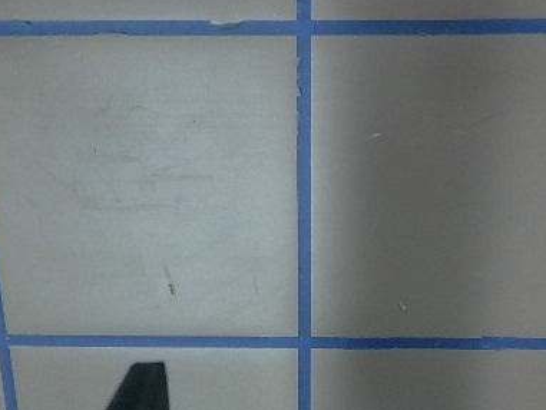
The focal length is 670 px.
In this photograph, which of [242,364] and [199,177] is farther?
[242,364]

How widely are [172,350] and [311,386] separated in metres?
0.115

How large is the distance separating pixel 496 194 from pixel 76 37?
1.042ft

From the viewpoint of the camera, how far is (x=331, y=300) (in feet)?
1.691

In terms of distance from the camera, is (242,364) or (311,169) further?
(242,364)

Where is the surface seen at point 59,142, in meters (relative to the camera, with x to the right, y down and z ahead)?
(-0.154, -0.045, 0.499)

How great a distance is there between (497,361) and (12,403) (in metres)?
0.397

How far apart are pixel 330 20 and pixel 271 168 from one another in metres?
0.112

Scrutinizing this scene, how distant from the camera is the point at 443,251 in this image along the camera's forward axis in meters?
0.496

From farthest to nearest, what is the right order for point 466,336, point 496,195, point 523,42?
point 466,336 > point 496,195 > point 523,42

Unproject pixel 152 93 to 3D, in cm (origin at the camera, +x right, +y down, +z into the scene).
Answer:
(-8.5, -7.9, 48.3)

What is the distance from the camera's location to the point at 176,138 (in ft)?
1.609

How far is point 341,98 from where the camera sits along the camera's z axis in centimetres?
47.1

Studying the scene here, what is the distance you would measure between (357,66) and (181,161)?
0.144m

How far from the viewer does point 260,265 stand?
0.513 metres

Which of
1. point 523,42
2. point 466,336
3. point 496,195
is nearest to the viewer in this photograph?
point 523,42

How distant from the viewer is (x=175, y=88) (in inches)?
18.90

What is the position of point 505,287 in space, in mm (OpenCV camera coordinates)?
(176, 63, 499)

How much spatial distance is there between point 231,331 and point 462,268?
186 millimetres

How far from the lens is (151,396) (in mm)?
131

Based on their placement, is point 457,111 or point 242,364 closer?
point 457,111

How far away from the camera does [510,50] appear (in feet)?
1.478

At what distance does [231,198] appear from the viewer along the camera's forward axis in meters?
0.500
